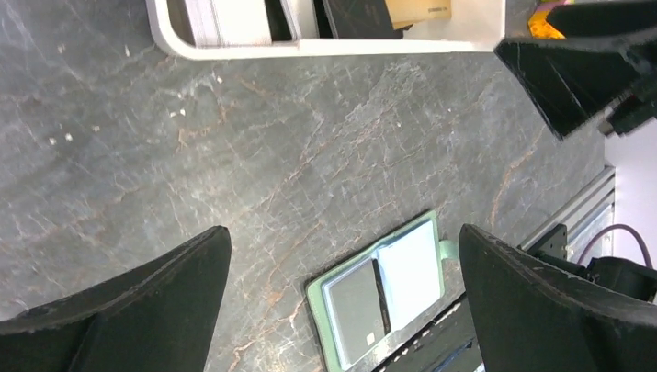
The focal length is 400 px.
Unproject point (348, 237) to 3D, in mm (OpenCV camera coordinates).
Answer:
(18, 44, 343)

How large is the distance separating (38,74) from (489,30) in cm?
31.5

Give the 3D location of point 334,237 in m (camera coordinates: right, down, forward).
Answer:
(0.006, 0.043, 0.334)

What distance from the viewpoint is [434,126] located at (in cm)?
38.3

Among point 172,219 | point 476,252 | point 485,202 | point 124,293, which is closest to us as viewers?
point 124,293

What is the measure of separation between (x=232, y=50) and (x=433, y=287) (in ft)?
1.038

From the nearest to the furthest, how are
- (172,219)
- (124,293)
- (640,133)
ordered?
(124,293) < (172,219) < (640,133)

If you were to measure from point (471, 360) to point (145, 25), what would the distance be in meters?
0.497

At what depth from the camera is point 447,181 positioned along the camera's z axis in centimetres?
41.0

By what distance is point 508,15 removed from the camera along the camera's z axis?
1.395 feet

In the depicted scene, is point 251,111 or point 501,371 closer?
point 501,371

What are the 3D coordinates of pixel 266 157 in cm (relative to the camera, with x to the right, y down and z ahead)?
(-4.4, -2.0, 28.5)

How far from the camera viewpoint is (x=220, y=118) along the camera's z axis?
0.262 meters

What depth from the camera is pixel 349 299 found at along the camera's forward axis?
343 mm

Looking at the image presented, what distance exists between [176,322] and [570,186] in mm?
636

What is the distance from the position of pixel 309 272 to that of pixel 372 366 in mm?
140

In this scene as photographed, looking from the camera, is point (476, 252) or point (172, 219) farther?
point (172, 219)

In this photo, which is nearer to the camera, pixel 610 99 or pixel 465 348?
pixel 610 99

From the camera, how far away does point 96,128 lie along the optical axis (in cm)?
22.3

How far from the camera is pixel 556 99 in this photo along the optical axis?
0.249 m

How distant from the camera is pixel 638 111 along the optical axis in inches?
8.92

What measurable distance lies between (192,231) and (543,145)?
463 mm

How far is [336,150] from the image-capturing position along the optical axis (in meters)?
0.320
